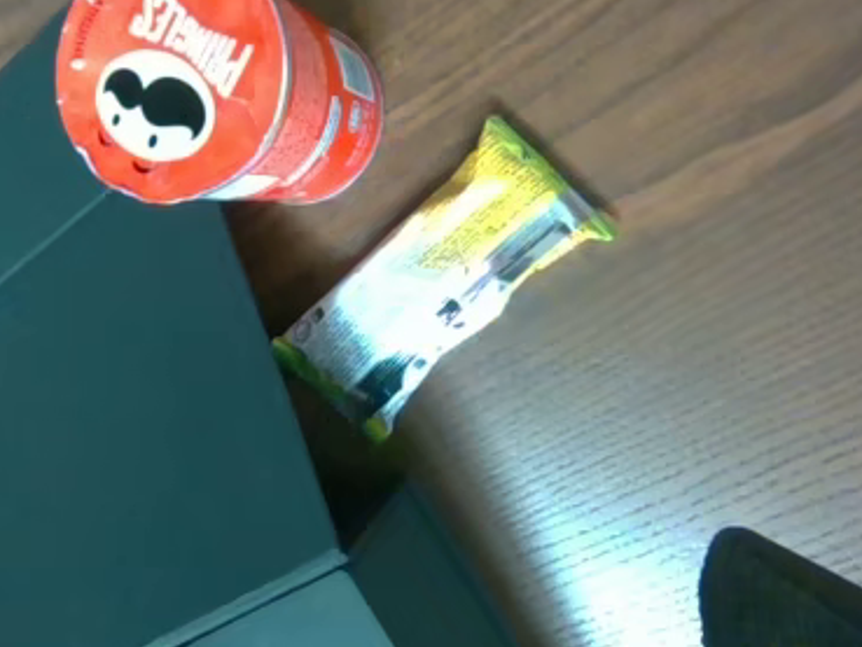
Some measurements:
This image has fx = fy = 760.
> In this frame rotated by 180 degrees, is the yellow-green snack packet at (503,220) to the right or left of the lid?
left
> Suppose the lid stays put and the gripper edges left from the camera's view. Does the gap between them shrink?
yes
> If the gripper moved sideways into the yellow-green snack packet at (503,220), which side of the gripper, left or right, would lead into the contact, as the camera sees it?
right
